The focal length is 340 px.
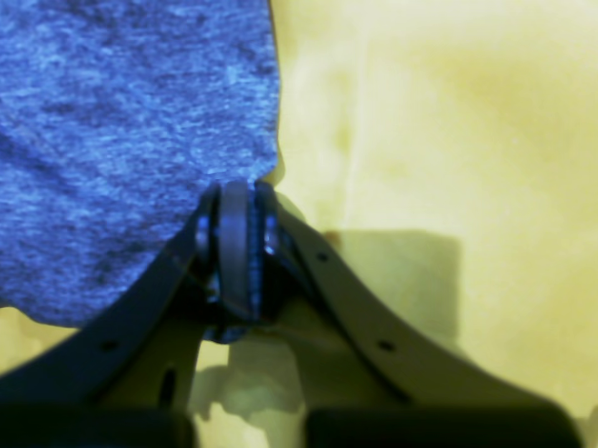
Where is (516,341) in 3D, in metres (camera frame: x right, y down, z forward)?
(0.067, 0.037, 0.113)

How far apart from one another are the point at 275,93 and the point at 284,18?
2.6cm

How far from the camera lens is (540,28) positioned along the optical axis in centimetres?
9.8

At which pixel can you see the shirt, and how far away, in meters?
(56, 125), 0.119 meters

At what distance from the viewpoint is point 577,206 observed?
10.3cm

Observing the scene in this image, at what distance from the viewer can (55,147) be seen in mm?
120

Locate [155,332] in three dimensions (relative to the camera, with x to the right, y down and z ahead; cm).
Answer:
(-2.7, 2.0, 6.1)

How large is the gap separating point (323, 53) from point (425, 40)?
3.0 cm

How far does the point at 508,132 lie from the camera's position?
4.11 inches

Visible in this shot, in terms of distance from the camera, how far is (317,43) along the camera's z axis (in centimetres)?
11.3

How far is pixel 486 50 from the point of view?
0.336 feet

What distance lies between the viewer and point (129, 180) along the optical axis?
118 millimetres

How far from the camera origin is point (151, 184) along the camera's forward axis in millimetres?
117

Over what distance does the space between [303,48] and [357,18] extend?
18mm

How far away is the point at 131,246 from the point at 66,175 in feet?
0.120
